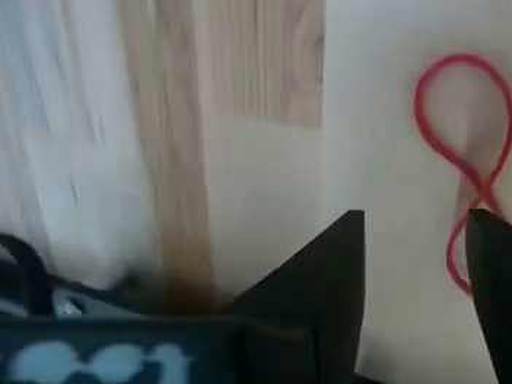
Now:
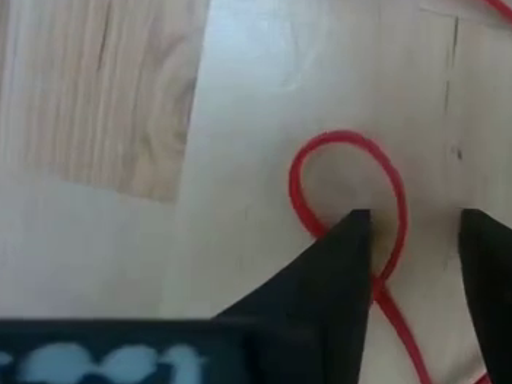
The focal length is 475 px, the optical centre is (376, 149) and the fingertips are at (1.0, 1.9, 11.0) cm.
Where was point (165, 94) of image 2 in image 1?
[303, 45]
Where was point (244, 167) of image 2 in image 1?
[372, 96]
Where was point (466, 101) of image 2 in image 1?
out of view
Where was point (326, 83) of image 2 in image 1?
[427, 22]
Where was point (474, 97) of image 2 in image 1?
out of view
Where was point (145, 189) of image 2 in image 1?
[298, 118]
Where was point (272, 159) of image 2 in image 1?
[393, 88]
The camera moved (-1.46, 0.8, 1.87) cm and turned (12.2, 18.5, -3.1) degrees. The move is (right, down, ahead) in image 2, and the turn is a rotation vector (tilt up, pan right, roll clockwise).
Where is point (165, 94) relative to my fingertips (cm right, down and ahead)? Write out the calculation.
Match in image 1: (303, 45)
Lens distortion: small
Corrected for the turn = (303, 45) rotated by (-12.2, -18.5, 3.1) degrees = (139, 135)
Disparity in y = 135 - 94 = 41 px
Pixels from centre = 135 - 149 = -14 px
Depth = (focal length · move down - pixels from centre · move ahead) / disparity = (475 · 0.8 - (-14) · 1.87) / 41 = (380 - (-26.18)) / 41 = 406.18 / 41 = 9.9 cm
Right of the camera = (x - centre x) · depth / focal length = (165 - 376) · 9.9 / 475 = -4.4 cm
Down from the camera = (y - centre y) · depth / focal length = (94 - 149) · 9.9 / 475 = -1.1 cm
From the fingertips = (right, down, depth) - fingertips = (-4.4, -1.1, 9.9) - (1.0, 1.9, 11.0) = (-5.4, -3.0, -1.1) cm
Would the fingertips close on that exact spot? no
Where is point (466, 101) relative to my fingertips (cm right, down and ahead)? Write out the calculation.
Match in image 1: out of view, so can't triangulate
Depth ≈ 9.8 cm
Right of the camera = (x - centre x) · depth / focal length = (466 - 376) · 9.8 / 475 = 1.9 cm
Down from the camera = (y - centre y) · depth / focal length = (101 - 149) · 9.8 / 475 = -1.0 cm
From the fingertips = (right, down, depth) - fingertips = (1.9, -1.0, 9.8) - (1.0, 1.9, 11.0) = (0.9, -2.9, -1.2) cm
Would the fingertips close on that exact spot? no
